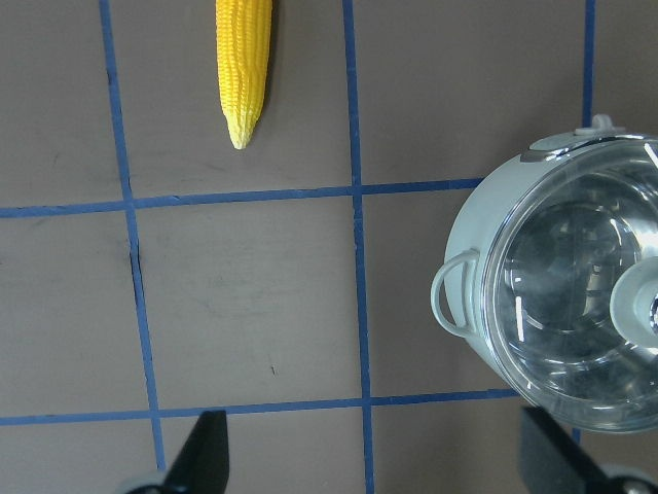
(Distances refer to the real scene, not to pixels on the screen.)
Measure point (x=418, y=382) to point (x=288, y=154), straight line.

0.288 m.

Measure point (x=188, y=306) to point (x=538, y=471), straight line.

0.441 m.

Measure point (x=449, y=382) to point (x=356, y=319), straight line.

0.128 m.

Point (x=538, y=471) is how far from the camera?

0.131 m.

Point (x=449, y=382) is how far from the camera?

0.533 m.

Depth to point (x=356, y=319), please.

0.521 m.

